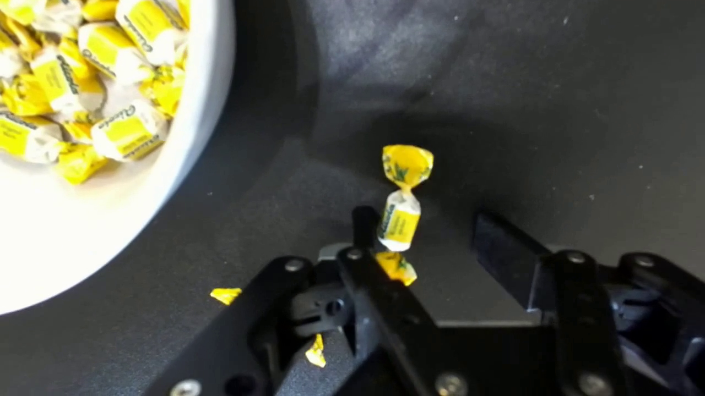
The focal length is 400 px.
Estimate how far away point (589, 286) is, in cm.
10.3
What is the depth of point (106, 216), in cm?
14.3
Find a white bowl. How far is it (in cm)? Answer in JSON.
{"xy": [69, 224], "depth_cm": 14.6}
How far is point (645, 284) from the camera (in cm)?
10.9
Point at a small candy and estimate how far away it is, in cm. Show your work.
Pixel: (130, 132)
Opposite edges: (99, 152), (162, 114)
Apparent size = sqrt((162 - 99)^2 + (152 - 114)^2) = 74 px
Physical size ≈ 2.5 cm
Distance = focal length * physical size / apparent size = 400 * 2.5 / 74 = 13.5 cm
